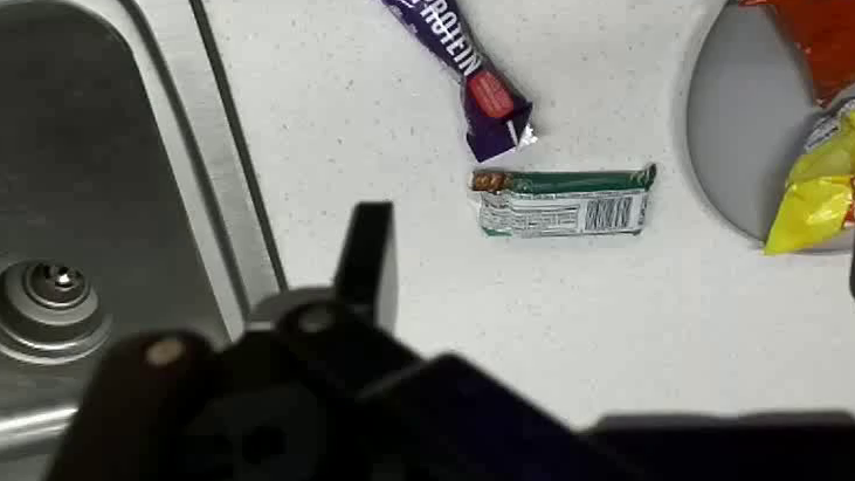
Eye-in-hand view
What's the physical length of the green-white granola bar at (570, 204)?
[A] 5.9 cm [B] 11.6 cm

B

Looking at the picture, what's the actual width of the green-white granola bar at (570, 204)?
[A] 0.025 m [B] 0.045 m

B

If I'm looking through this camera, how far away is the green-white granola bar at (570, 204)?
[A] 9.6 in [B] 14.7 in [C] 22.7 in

C

